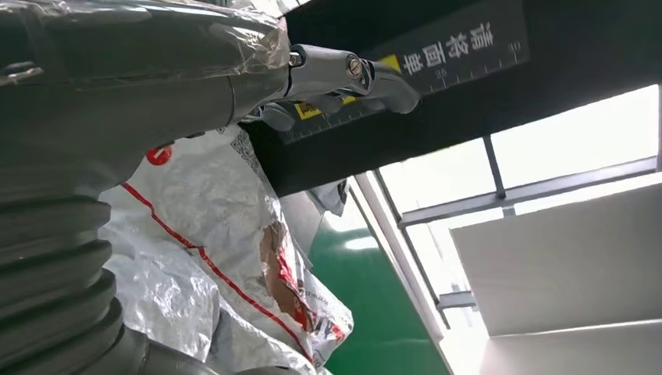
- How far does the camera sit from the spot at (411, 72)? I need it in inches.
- Looks like 9.2 inches.
